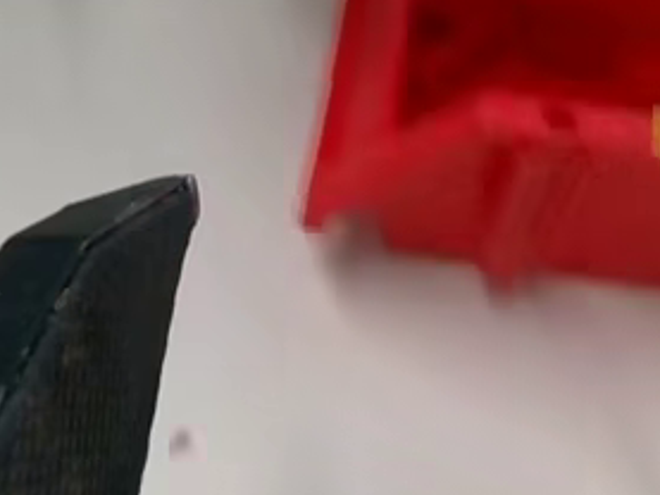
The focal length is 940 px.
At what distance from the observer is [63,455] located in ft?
0.24

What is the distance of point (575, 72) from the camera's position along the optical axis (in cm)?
29.1

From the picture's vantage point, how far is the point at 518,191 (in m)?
0.21

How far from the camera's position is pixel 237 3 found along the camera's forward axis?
30.8 centimetres

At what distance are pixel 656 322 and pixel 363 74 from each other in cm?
10.4

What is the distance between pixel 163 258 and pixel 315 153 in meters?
0.15

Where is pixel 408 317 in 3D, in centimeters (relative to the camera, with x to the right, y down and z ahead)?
(2.1, 1.8, 25.1)

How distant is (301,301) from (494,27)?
0.11 metres

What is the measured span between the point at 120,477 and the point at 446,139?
0.13 meters

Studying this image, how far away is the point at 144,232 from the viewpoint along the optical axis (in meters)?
0.09

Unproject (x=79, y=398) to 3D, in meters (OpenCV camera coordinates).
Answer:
(-0.019, 0.011, 0.075)

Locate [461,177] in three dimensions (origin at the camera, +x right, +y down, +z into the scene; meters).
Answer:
(0.031, -0.016, 0.217)

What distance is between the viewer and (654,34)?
29.7 cm

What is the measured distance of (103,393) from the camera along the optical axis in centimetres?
8.0

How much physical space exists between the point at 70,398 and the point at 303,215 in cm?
16.1

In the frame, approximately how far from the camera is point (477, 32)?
0.29m

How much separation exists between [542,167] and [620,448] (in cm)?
8.0

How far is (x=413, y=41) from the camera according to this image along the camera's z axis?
28.5cm
